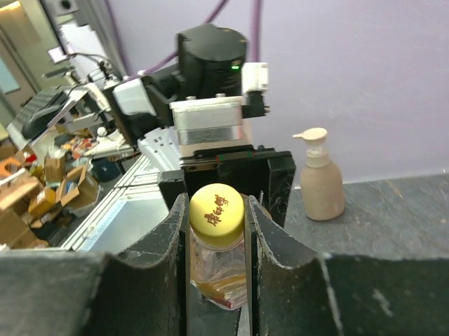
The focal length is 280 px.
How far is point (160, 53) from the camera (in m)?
0.694
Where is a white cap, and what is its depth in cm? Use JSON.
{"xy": [313, 136], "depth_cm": 52.4}
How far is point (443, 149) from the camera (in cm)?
66.6
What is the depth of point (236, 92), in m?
0.251
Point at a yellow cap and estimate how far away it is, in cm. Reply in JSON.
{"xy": [217, 206], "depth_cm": 13.4}
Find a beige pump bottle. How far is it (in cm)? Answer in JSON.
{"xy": [321, 181], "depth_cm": 55.6}
